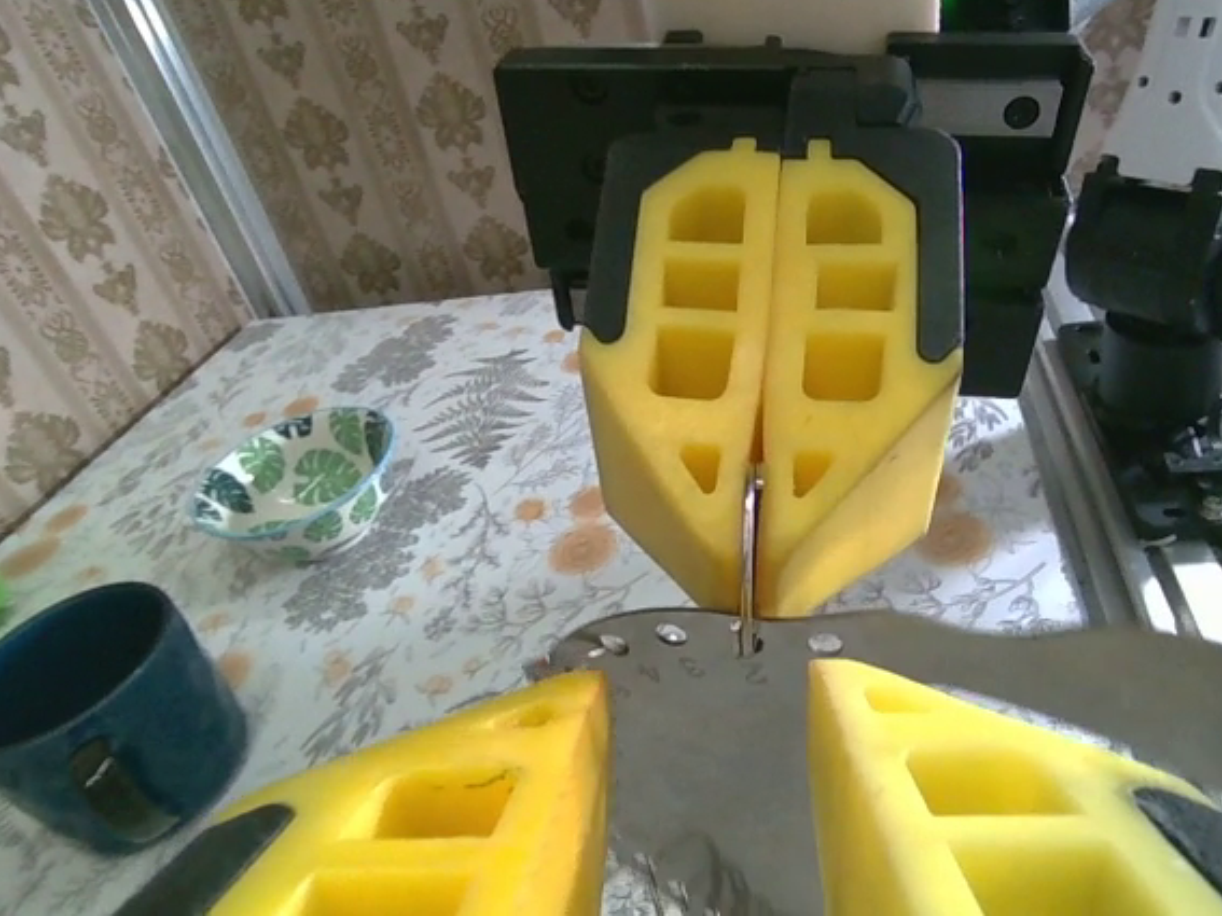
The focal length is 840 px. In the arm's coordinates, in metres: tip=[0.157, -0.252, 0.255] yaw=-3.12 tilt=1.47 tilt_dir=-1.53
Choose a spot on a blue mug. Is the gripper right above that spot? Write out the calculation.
Blue mug: pixel (117, 720)
Where the gripper would land: below the image
Gap right in the image ≈ -0.269 m
Gap up in the image ≈ 0.153 m
Image right, in the arm's axes = (cos(yaw), sin(yaw)) = (cos(-3.12), sin(-3.12)) = (-1.000, -0.022)
Image up, in the arm's axes = (-sin(yaw), cos(yaw)) = (0.022, -1.000)
Move = gap right × image right + gap up × image up = -0.269 × (-1.000, -0.022) + 0.153 × (0.022, -1.000) = (0.272, -0.147) m
Goal = tip + move = (0.157, -0.252) + (0.272, -0.147) = (0.429, -0.399) m
Distance to move = √(0.272² + (-0.147)²) = 0.309 m
Lined up (within 0.02 m)? 0.309 ≥ 0.02, so no
